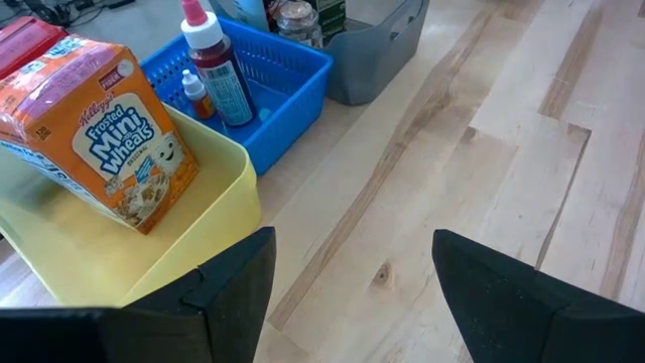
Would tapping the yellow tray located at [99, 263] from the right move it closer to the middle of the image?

no

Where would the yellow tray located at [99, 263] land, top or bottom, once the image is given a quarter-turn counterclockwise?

bottom

